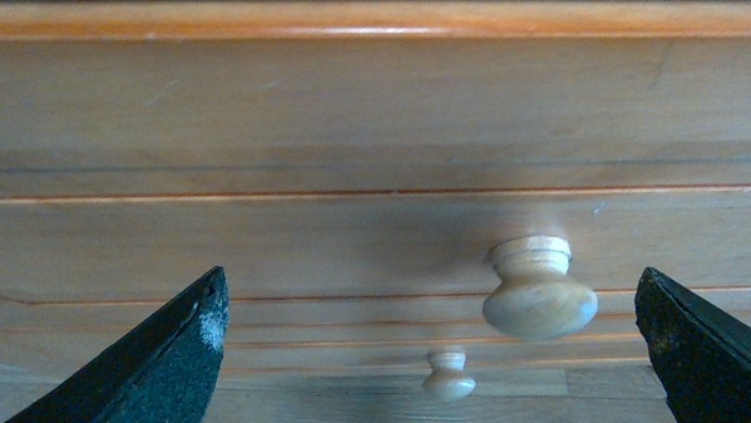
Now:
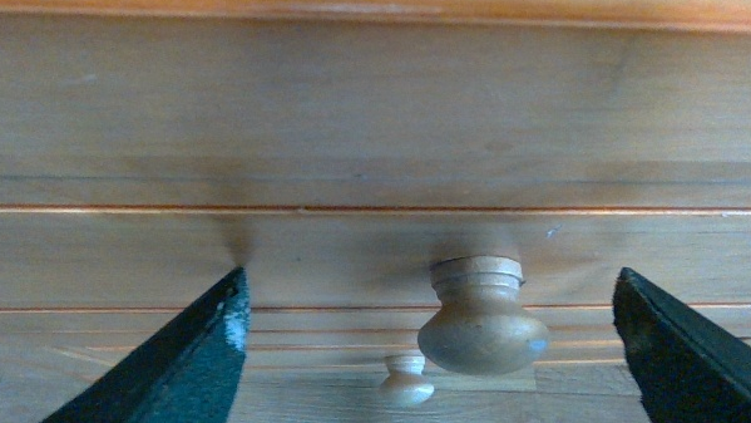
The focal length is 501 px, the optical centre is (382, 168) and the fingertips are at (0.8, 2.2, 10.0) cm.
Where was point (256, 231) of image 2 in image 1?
[351, 214]
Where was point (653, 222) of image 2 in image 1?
[685, 199]
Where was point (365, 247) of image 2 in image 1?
[438, 229]
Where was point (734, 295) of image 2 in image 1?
out of view
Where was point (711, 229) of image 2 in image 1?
[735, 204]
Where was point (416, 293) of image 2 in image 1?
[472, 277]
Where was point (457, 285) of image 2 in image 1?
[516, 261]
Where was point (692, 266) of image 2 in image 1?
[720, 244]
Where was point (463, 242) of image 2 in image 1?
[521, 222]
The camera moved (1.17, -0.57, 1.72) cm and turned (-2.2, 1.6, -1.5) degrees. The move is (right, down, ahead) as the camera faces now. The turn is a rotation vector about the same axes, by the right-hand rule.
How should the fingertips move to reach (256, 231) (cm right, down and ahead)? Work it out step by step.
In image 1: (351, 214)
Lens distortion: small
Corrected for the turn = (351, 214) rotated by (2.2, -1.6, 1.5) degrees = (336, 194)
Disparity in x = 336 - 256 = 80 px
Pixels from centre = 336 - 382 = -46 px
Depth = (focal length * move right - pixels from centre * move ahead) / disparity = (501 * 1.17 - (-46) * 1.72) / 80 = (586.17 - (-79.12)) / 80 = 665.29 / 80 = 8.3 cm
Right of the camera = (x - centre x) * depth / focal length = (256 - 382) * 8.3 / 501 = -2.1 cm
Down from the camera = (y - centre y) * depth / focal length = (231 - 168) * 8.3 / 501 = 1.0 cm
From the fingertips = (right, down, depth) - fingertips = (-2.1, 1.0, 8.3) - (0.8, 2.2, 10.0) = (-2.9, -1.2, -1.7) cm
Would closing now pinch that exact spot? no
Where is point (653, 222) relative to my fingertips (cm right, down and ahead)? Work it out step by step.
In image 1: (685, 199)
Lens distortion: small
Corrected for the turn = (685, 199) rotated by (2.2, -1.6, 1.5) degrees = (665, 187)
Disparity in y = 187 - 222 = -35 px
Pixels from centre = 187 - 168 = 19 px
Depth = (focal length * move down - pixels from centre * move ahead) / disparity = (501 * (-0.57) - 19 * 1.72) / (-35) = (-285.57 - 32.68) / (-35) = -318.25 / (-35) = 9.1 cm
Right of the camera = (x - centre x) * depth / focal length = (653 - 382) * 9.1 / 501 = 4.9 cm
Down from the camera = (y - centre y) * depth / focal length = (222 - 168) * 9.1 / 501 = 1.0 cm
From the fingertips = (right, down, depth) - fingertips = (4.9, 1.0, 9.1) - (0.8, 2.2, 10.0) = (4.1, -1.2, -0.9) cm
Would closing now pinch that exact spot? maybe
